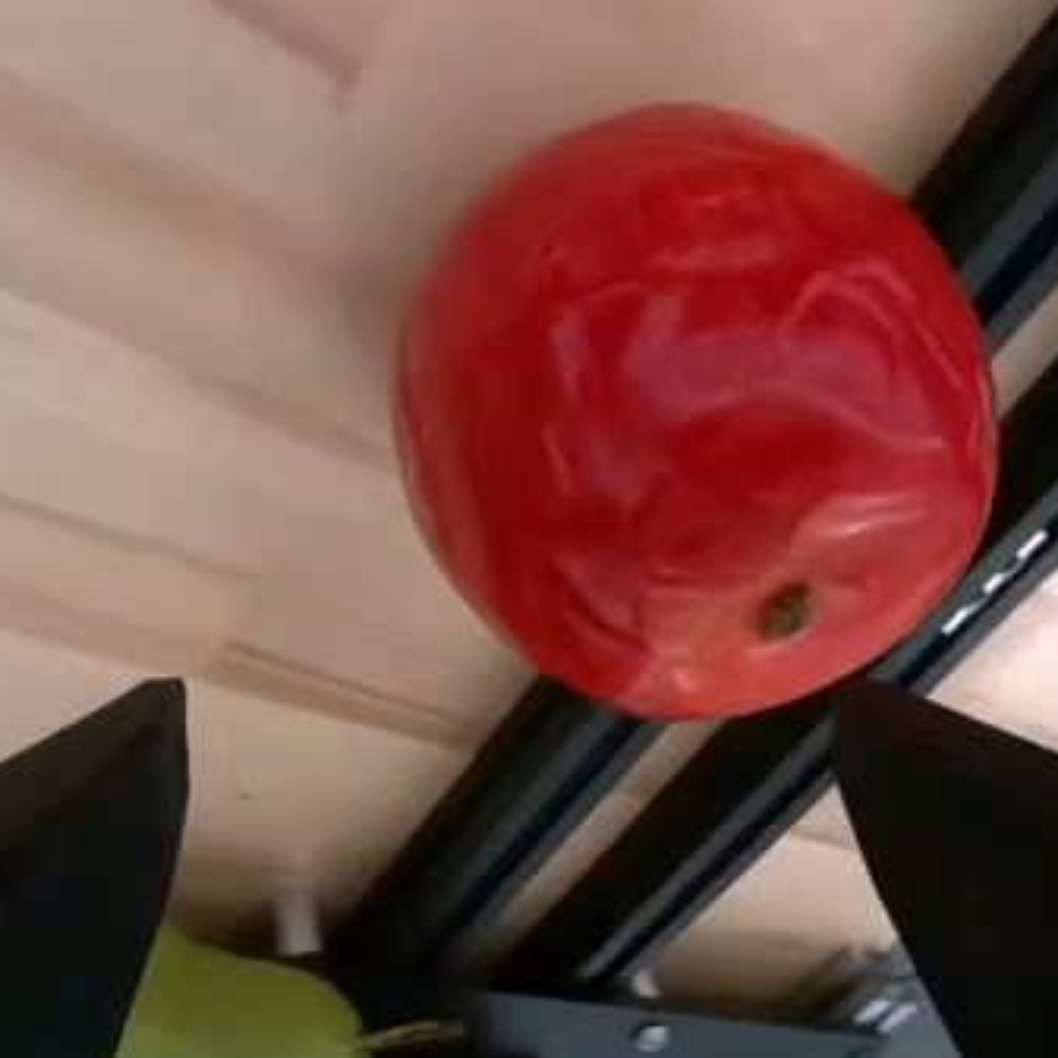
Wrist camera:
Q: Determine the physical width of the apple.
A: 76 mm or so.
